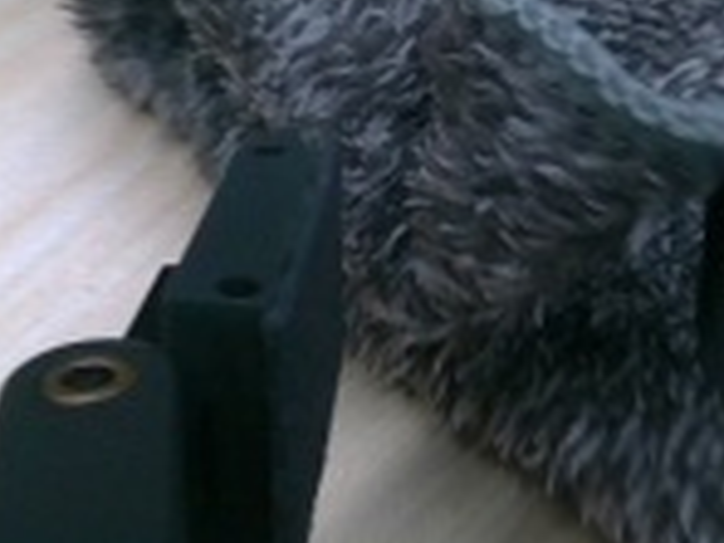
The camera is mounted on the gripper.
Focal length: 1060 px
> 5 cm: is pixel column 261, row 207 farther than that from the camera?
Yes.
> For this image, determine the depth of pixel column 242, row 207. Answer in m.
Approximately 0.086 m.
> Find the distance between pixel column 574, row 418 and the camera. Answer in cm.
Approximately 13.0 cm.
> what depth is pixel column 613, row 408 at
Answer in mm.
Approximately 130 mm.
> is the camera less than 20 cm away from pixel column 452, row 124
Yes.
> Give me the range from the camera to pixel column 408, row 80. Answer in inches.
Approximately 5.1 in.
